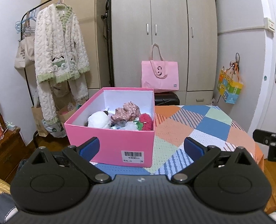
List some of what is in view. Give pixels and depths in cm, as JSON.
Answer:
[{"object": "crumpled pink floral cloth", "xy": [127, 113], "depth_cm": 39.9}, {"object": "pink box", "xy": [110, 139], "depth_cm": 26.6}, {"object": "barcode label", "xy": [132, 156], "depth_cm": 28.3}, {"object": "white plush toy", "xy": [99, 120], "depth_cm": 36.4}]

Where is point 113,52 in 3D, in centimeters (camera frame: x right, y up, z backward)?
(-21.7, 51.0, -106.4)

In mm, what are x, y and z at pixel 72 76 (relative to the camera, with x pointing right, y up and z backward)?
(-520, 278, -941)

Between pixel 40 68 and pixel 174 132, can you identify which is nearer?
pixel 174 132

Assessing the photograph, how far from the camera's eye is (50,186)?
0.047 m

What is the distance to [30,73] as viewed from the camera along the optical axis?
104.2cm

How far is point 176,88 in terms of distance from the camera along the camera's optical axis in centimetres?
106.6

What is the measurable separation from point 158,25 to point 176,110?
84.0 centimetres

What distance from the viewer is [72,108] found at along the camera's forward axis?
1.133 meters

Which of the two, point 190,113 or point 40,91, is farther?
point 40,91

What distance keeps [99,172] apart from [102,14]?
150.9cm

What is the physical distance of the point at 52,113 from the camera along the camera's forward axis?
2.795ft

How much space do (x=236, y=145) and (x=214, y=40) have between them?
3.857ft

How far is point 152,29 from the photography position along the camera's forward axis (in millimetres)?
988

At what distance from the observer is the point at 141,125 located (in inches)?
14.14

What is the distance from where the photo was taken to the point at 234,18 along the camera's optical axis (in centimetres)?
70.6

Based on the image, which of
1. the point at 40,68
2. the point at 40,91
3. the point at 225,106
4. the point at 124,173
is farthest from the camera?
the point at 225,106

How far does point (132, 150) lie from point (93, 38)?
1.193 meters
